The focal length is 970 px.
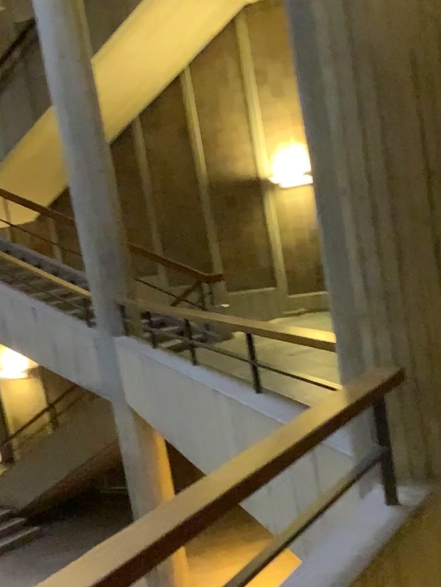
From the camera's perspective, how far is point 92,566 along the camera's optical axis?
1664mm

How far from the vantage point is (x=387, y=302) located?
10.8 ft

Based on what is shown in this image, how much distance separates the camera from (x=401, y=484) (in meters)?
3.27

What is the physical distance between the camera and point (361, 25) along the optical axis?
3.22m

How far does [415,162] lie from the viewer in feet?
10.7

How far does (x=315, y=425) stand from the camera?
2526 mm

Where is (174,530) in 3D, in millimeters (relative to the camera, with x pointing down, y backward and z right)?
(472, -1895, -92)

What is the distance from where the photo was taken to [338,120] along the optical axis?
3.29 meters

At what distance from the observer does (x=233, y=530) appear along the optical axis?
228 centimetres

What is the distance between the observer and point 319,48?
328 centimetres
